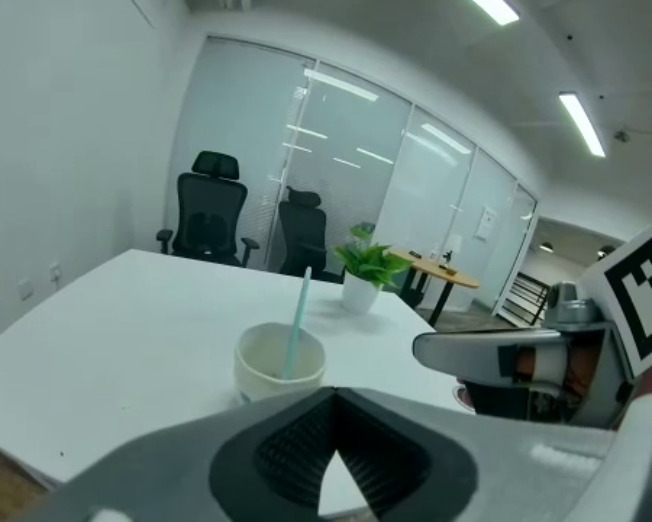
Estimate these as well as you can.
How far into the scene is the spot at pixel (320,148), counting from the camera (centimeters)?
Roughly 198cm.
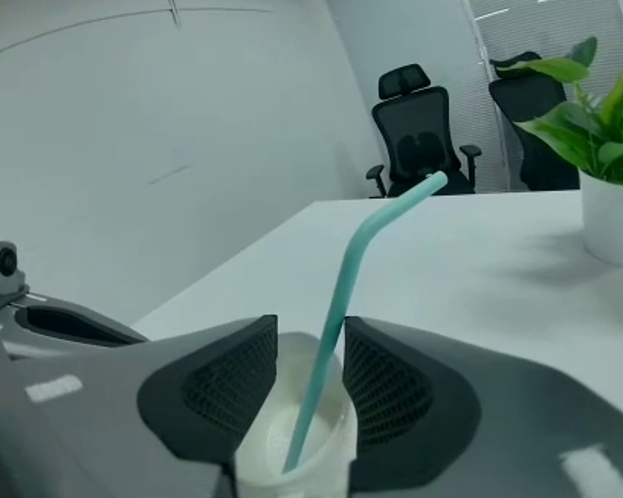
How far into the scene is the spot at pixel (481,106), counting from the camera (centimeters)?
Roughly 123cm.
